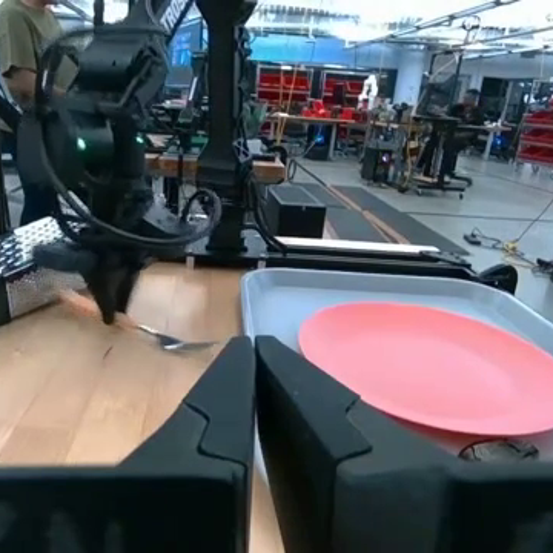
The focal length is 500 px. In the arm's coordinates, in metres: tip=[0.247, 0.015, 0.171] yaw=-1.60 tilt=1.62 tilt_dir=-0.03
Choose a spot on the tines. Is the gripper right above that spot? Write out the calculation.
Tines: at (178, 341)
Where the gripper would land: below the picture
Gap right in the picture ≈ -0.039 m
Gap up in the picture ≈ 0.387 m
Picture right, in the arm's axes = (cos(yaw), sin(yaw)) = (cos(-1.60), sin(-1.60)) = (-0.029, -1.000)
Picture up, in the arm's axes = (-sin(yaw), cos(yaw)) = (1.000, -0.029)
Move = gap right × picture right + gap up × picture up = -0.039 × (-0.029, -1.000) + 0.387 × (1.000, -0.029) = (0.388, 0.028) m
Target = tip + move = (0.247, 0.015) + (0.388, 0.028) = (0.635, 0.043) m
Length of the move = √(0.388² + 0.028²) = 0.389 m
Lined up (within 0.02 m)? 0.389 ≥ 0.02, so no
